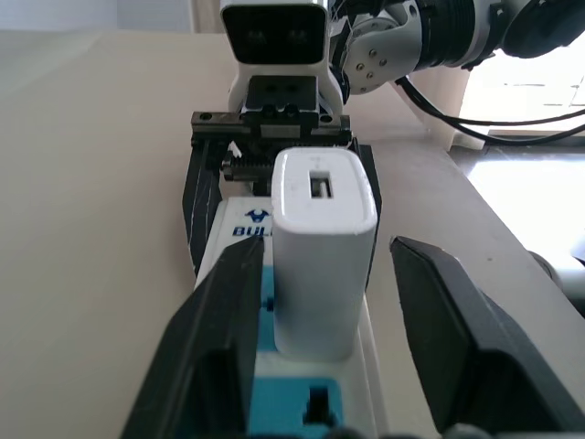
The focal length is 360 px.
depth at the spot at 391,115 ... 13.1 in.
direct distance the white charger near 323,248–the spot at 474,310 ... 1.3 in.
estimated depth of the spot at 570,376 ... 5.5 in.
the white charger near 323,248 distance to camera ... 3.2 in.
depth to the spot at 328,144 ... 6.8 in.
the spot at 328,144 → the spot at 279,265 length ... 4.0 in.
